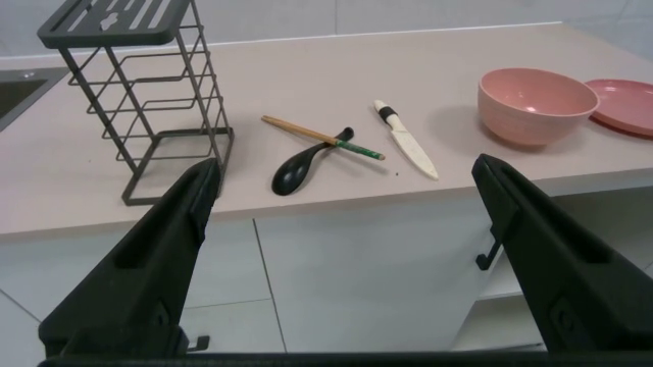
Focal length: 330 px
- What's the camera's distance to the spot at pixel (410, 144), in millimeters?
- It's 482 millimeters away.
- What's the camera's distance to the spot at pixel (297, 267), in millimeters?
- It's 516 millimeters away.
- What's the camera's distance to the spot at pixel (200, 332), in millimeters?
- It's 636 millimeters away.
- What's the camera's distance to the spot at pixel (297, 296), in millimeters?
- It's 575 millimeters away.
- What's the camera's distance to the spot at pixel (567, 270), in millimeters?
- It's 79 millimeters away.
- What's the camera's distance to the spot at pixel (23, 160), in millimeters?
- It's 501 millimeters away.
